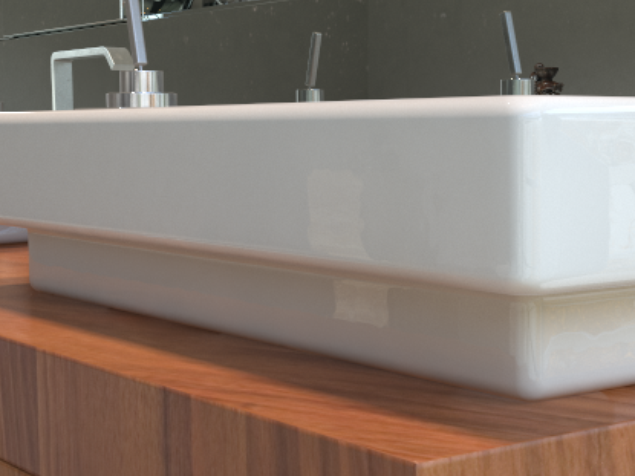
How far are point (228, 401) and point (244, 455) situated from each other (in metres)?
0.03

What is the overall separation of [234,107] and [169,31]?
3.05 ft

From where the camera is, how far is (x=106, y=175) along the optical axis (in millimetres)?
906

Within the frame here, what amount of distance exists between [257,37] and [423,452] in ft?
3.28

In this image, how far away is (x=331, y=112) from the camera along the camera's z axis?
69cm

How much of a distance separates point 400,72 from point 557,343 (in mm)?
678

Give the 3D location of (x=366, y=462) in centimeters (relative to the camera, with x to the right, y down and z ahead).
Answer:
(2, 9, 57)

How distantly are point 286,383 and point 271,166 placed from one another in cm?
12

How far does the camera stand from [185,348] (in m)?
0.85

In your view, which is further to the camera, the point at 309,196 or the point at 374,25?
the point at 374,25

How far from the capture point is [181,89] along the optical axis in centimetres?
166

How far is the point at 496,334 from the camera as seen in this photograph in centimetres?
66

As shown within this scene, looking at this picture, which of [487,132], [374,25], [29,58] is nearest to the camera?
[487,132]

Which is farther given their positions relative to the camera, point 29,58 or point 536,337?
point 29,58

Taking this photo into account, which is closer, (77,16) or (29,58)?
(77,16)

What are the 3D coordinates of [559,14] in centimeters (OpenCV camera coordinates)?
(20, -19, 111)

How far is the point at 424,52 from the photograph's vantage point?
127 cm

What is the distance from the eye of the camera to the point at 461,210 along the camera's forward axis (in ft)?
1.99

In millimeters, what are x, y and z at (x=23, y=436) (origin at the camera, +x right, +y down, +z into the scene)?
(-187, 127, 886)

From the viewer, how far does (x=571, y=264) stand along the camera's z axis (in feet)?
1.94

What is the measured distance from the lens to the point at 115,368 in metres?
0.78

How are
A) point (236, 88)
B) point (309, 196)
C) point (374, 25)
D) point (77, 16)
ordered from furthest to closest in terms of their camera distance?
point (77, 16), point (236, 88), point (374, 25), point (309, 196)

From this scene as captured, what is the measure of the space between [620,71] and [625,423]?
0.51 m
